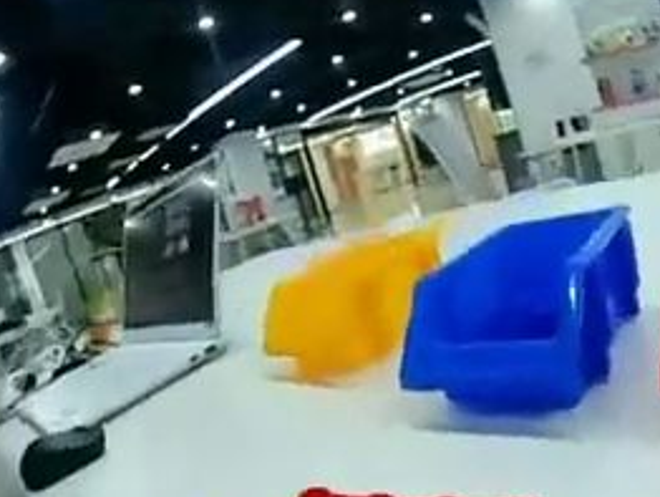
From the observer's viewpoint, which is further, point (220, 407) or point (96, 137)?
point (96, 137)

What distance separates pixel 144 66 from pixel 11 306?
117.29 inches

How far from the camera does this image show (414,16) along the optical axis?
15.955 feet

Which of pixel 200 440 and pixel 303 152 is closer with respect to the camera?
pixel 200 440

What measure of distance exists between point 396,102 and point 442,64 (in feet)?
1.939

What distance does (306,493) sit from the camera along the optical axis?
119mm

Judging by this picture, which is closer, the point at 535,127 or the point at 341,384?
the point at 341,384

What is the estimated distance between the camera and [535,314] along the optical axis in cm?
39.2

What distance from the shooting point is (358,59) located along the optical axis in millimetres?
5105

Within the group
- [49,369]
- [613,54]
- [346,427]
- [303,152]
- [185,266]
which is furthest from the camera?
[303,152]

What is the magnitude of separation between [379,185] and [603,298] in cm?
477.0

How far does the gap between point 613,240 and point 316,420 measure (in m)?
0.246

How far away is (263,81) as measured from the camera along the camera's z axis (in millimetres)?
5279

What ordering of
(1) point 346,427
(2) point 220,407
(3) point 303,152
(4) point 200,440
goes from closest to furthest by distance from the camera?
1. (1) point 346,427
2. (4) point 200,440
3. (2) point 220,407
4. (3) point 303,152

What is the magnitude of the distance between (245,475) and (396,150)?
475.4 centimetres

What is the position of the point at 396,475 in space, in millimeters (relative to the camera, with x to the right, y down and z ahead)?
(34, 122, 266)

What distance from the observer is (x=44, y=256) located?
208.46 inches

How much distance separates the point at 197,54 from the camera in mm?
4498

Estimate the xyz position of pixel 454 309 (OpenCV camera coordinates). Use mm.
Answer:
(84, 40, 348)

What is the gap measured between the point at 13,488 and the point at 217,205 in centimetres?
52.2

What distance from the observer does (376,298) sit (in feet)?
1.496

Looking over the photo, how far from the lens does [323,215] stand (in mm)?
5170

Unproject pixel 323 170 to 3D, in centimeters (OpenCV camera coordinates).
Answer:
(-6.8, -75.4, 509.6)
